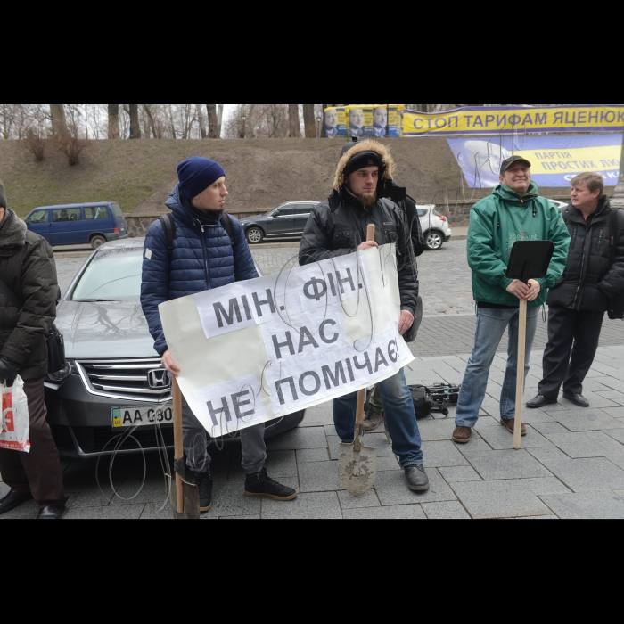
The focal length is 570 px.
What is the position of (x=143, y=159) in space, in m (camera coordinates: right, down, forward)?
(-9.69, -8.77, 32.78)

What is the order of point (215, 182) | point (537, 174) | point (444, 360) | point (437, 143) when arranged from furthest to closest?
point (437, 143) > point (537, 174) > point (444, 360) > point (215, 182)

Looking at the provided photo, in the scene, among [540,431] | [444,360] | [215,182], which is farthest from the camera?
[444,360]

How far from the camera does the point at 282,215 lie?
22.6m

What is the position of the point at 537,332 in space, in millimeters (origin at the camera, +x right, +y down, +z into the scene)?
(3091, 275, 7848)

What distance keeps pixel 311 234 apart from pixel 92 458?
1.95 meters

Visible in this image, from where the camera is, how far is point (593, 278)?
477 centimetres

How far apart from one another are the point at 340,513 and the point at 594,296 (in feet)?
9.67

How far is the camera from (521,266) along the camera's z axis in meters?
3.93

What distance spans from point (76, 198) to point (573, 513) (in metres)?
30.4

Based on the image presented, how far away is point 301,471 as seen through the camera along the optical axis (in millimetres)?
3852

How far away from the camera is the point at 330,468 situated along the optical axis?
388cm

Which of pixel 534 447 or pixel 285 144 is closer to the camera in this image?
pixel 534 447

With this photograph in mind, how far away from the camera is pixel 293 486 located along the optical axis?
363cm

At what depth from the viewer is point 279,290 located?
3172 millimetres

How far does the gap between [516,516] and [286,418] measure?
158 centimetres

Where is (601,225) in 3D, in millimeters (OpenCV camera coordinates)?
(2400, -721, 4742)

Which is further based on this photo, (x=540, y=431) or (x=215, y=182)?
(x=540, y=431)

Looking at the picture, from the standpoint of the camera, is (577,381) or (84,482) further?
(577,381)

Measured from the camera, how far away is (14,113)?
43156 mm

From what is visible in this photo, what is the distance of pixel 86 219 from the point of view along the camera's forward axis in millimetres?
21781

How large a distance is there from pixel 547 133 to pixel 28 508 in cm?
3017

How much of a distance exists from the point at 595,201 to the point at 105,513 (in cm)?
430
